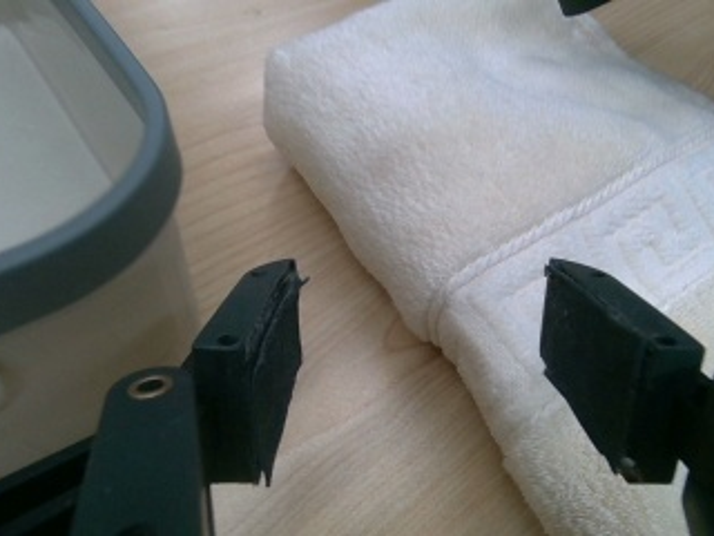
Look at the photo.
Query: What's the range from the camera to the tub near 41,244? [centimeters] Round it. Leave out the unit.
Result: 8
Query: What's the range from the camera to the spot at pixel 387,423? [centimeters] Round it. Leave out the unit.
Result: 16
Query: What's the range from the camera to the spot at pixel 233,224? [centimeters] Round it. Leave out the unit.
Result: 20
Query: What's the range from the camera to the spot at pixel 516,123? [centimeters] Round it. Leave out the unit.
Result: 16
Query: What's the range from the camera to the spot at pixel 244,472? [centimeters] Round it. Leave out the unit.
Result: 7
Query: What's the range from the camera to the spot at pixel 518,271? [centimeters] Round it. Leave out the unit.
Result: 15
